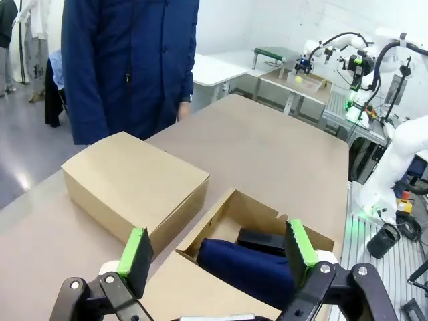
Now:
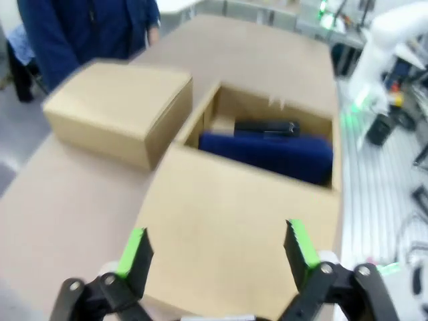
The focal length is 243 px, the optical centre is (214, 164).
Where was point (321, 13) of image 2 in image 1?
[349, 103]
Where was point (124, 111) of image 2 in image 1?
[137, 199]
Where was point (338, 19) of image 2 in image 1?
[364, 112]
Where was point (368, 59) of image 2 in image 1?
[385, 166]
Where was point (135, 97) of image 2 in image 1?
[150, 187]
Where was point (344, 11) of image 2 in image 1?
[371, 104]
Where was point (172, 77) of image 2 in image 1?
[190, 172]
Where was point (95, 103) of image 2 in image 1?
[112, 181]
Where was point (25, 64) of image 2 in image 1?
[58, 88]
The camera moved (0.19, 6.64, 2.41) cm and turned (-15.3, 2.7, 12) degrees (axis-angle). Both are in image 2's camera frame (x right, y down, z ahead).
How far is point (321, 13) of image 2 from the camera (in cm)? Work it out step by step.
Match in image 1: (349, 103)
Lens distortion: too large to triangulate
Depth by eye ≈ 177.0 cm
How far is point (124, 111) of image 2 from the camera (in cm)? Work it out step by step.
Match in image 1: (137, 199)
Lens distortion: too large to triangulate
Depth by eye ≈ 36.0 cm
